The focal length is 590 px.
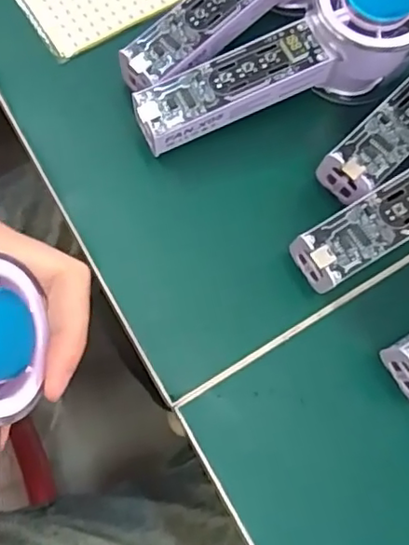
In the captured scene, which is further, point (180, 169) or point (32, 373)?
point (180, 169)

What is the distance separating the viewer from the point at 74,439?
920 millimetres

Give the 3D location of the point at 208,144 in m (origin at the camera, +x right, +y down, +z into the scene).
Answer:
(0.002, -0.064, 0.294)

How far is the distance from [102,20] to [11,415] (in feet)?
0.69

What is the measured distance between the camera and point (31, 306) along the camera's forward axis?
0.23 m

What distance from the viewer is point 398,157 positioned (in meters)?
0.27

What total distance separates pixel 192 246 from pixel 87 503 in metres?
0.29

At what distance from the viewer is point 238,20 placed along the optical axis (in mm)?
284

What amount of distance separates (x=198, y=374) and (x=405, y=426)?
9.4cm

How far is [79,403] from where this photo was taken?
2.996 feet

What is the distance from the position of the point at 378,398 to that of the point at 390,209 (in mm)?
85

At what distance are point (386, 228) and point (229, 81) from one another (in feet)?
0.31

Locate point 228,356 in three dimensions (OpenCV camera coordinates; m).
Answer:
(0.010, 0.036, 0.276)

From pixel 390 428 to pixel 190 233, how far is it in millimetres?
123

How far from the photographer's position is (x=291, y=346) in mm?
281

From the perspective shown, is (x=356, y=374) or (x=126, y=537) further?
(x=126, y=537)

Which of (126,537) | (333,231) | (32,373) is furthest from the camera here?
(126,537)

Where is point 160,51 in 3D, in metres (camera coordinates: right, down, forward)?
(-0.021, -0.106, 0.273)

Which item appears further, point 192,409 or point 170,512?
point 170,512

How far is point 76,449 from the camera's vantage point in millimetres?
919

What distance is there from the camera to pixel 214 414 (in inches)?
10.70

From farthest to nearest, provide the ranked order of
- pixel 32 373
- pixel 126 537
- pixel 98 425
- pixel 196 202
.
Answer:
pixel 98 425
pixel 126 537
pixel 196 202
pixel 32 373

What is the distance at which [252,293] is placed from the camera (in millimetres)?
287
